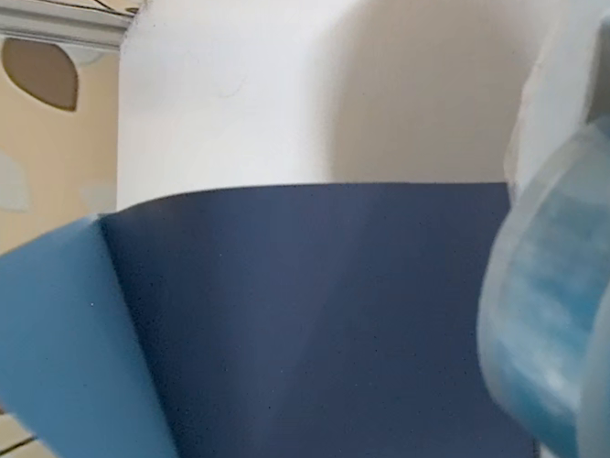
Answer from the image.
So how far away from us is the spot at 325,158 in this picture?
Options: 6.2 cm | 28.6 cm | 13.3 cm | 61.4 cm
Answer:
28.6 cm
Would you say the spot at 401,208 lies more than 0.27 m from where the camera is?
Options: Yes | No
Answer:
No
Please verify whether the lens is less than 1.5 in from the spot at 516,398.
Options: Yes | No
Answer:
No
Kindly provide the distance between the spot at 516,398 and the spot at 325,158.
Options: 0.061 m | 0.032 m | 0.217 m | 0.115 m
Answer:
0.217 m
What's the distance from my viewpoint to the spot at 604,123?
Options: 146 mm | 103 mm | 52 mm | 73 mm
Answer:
73 mm
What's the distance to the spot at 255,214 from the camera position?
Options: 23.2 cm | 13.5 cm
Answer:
13.5 cm
